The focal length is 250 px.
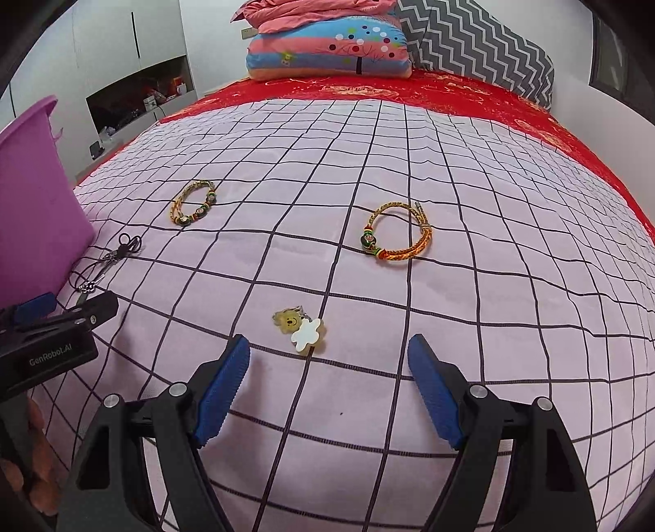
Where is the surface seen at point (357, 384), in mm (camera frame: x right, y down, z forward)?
(14, 51, 115)

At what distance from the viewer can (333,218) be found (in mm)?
181

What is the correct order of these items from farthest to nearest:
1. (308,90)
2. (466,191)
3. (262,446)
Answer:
(308,90), (466,191), (262,446)

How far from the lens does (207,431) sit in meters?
0.062

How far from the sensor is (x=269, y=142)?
288mm

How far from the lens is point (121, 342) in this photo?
126mm

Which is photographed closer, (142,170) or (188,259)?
(188,259)

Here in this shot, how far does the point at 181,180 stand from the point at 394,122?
0.320m

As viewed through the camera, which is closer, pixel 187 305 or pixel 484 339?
pixel 484 339

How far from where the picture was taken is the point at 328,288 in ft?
0.479

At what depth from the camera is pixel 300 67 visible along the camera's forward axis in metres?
0.677

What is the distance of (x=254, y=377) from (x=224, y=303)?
50mm

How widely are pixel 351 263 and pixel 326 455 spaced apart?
11.0 cm

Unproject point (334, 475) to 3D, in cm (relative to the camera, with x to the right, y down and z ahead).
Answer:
(0.2, 8.8, 8.7)

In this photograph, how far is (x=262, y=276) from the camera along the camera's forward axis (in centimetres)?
15.3

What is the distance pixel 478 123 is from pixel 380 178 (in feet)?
1.197

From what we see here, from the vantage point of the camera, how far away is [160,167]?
28.0 cm

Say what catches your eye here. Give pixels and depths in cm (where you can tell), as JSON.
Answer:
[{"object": "red sheet", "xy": [409, 90], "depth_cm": 56.5}, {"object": "white wardrobe", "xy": [135, 61]}, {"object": "orange braided bracelet", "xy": [397, 237]}]
